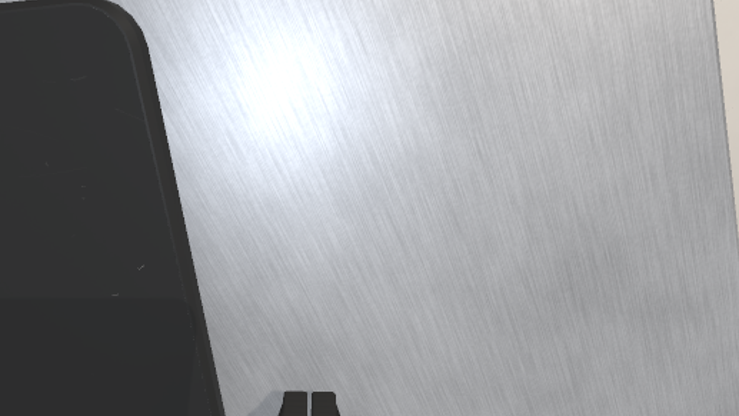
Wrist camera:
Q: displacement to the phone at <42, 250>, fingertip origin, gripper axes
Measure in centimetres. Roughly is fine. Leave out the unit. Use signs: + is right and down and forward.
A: (-6, -5, 0)
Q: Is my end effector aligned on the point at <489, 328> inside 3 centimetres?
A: No.
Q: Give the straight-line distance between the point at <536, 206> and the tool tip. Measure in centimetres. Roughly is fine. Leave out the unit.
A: 8
